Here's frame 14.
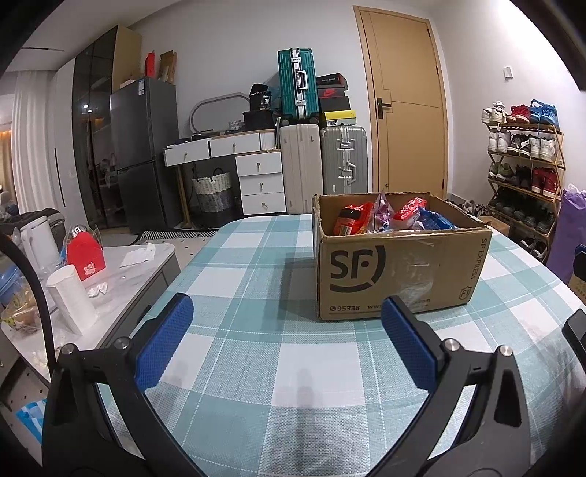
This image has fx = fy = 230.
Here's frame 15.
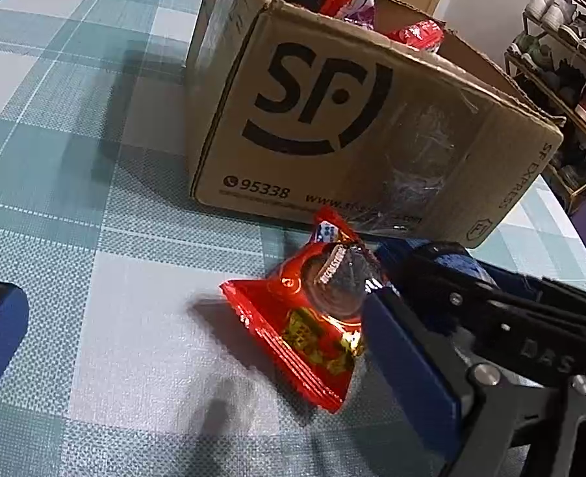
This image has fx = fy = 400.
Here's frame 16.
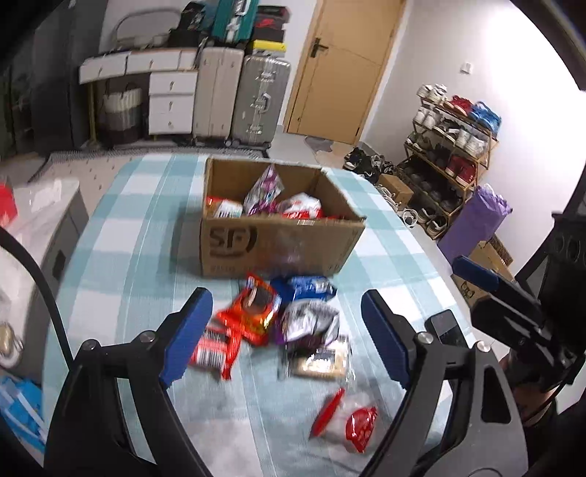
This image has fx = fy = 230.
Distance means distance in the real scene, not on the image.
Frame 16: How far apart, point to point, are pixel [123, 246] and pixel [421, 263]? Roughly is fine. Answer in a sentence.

I get 0.7 meters.

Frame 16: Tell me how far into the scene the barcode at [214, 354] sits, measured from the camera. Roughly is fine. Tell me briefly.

Around 0.2 meters.

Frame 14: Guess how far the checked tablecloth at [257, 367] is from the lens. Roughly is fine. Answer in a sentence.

It's about 0.2 meters away.

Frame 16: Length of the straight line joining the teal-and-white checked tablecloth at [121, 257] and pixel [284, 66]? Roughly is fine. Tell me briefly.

Straight line: 1.9 meters.

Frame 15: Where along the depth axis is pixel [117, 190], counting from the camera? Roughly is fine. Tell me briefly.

0.2 meters, roughly.

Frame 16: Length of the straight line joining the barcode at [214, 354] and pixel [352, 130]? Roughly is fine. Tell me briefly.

Best guess: 3.3 meters.

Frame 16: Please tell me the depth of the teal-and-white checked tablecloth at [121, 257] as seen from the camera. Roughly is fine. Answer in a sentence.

I'd estimate 0.3 meters.

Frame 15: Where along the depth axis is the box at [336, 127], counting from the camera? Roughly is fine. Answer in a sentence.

I'd say 0.2 meters.

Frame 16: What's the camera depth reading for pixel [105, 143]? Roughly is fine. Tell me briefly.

Maybe 1.5 meters.

